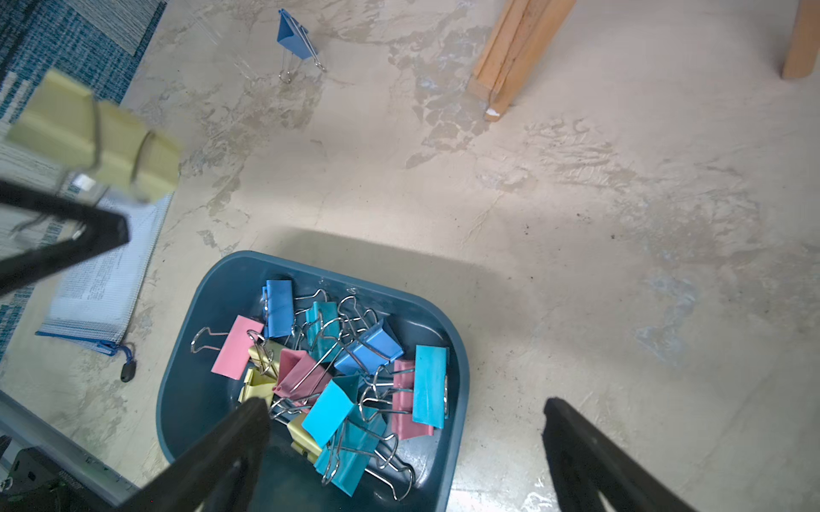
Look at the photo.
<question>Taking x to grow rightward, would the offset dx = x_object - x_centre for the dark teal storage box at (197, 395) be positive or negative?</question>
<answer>negative</answer>
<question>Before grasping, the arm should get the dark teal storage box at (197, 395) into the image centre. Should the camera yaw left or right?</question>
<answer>left</answer>
